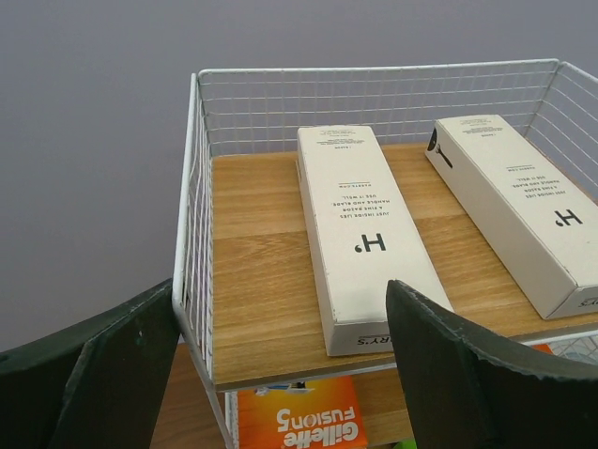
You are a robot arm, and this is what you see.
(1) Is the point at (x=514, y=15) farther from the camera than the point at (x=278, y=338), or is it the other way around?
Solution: point at (x=514, y=15)
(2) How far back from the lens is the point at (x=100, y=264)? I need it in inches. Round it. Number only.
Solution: 19
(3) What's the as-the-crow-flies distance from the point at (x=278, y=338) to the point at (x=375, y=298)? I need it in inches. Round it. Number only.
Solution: 2
